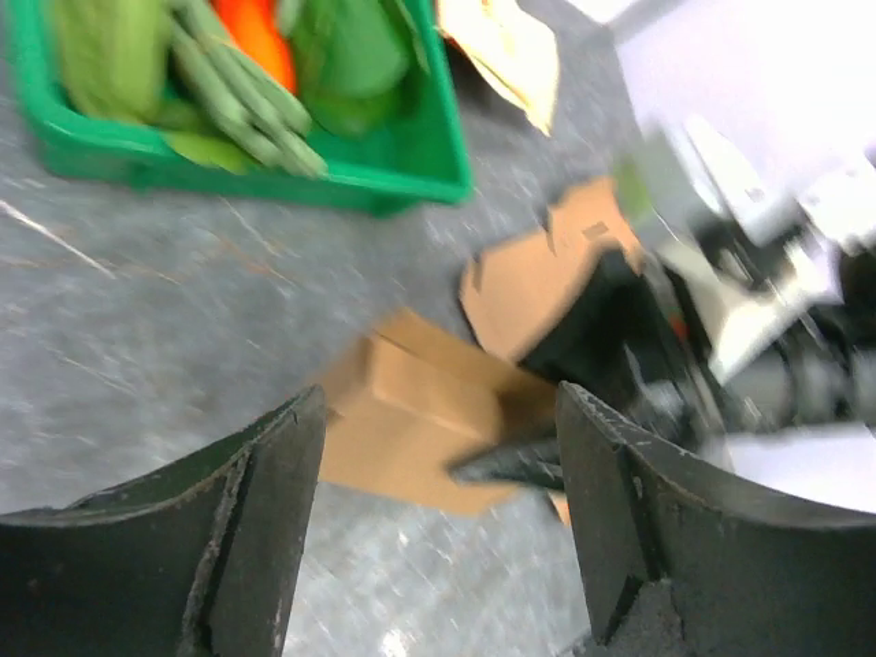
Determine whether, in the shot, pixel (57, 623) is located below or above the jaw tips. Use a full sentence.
Pixel (57, 623) appears below the jaw tips in the shot.
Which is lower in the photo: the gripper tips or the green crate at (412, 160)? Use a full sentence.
In the photo, the gripper tips appear lower than the green crate at (412, 160).
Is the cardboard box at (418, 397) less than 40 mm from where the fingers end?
No.
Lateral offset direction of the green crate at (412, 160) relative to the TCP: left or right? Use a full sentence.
Relative to my fingers, the green crate is on my left.
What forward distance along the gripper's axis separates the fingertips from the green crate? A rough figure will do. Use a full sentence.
Moving straight along its axis, the tool tip reaches the level of the green crate after 257 mm.
